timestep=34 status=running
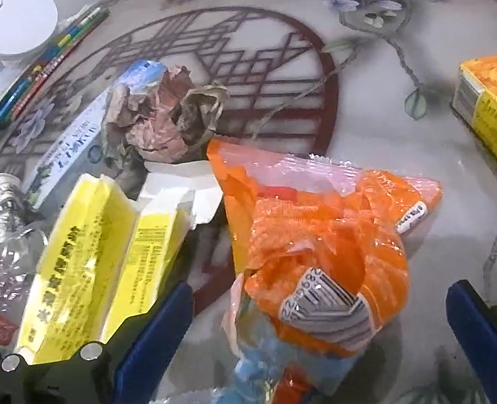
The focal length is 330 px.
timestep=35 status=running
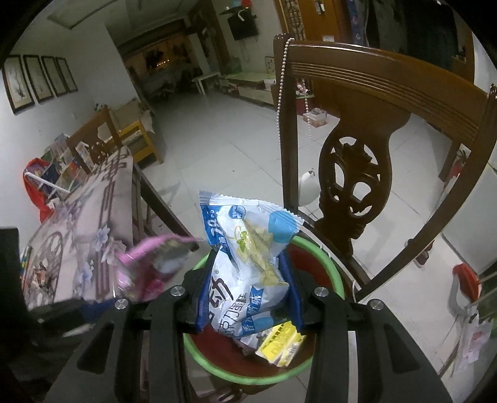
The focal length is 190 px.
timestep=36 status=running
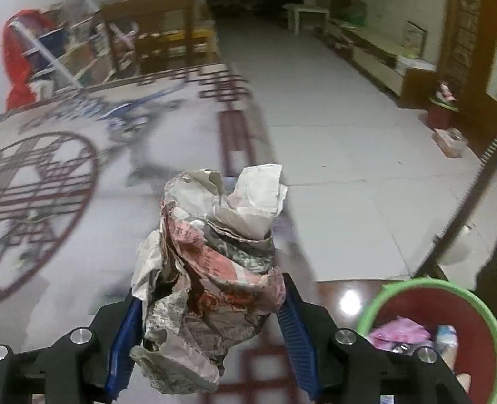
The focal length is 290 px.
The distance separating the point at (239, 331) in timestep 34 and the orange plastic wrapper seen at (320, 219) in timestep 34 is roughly 47 mm.
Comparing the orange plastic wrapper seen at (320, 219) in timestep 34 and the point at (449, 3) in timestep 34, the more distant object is the point at (449, 3) in timestep 34.
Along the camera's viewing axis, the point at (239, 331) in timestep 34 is 106 mm out.
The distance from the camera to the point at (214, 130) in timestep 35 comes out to 2167 mm.
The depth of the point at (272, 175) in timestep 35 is 1396 mm.
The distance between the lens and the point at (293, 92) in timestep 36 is 2258 mm.
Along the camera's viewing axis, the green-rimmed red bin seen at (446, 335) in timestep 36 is 317 mm out.
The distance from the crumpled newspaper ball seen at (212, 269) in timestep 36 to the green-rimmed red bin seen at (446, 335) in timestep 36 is 414 mm.
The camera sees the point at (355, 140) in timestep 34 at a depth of 188 mm.
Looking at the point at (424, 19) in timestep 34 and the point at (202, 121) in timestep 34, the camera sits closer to the point at (202, 121) in timestep 34.
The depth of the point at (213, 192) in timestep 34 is 175 mm.
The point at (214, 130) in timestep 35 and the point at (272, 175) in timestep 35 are 1199 mm apart.
